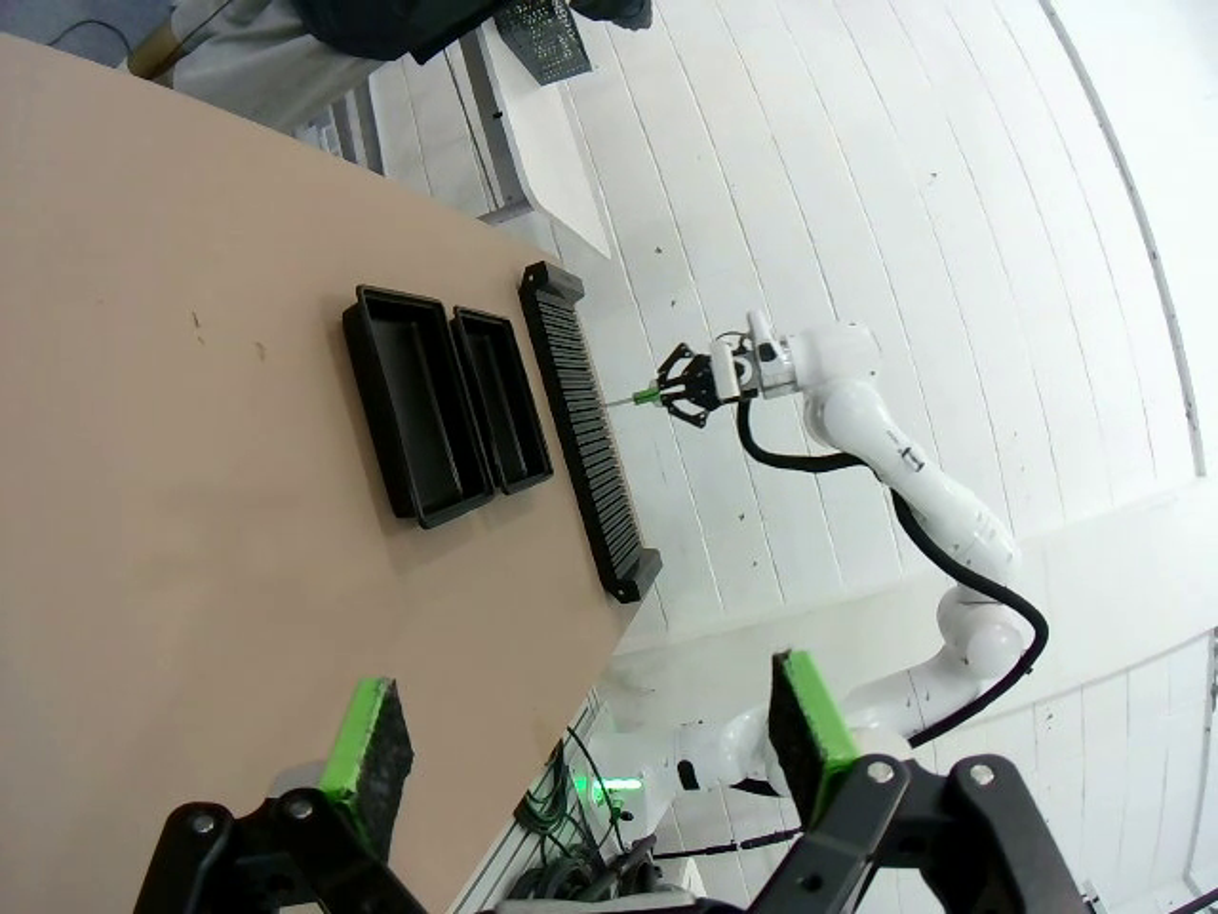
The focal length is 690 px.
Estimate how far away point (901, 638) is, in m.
1.92
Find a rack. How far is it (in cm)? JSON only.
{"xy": [587, 448], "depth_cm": 94.8}
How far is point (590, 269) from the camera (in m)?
2.12
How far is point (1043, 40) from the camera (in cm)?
161.4
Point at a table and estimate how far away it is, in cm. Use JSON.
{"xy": [191, 476], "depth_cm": 32.1}
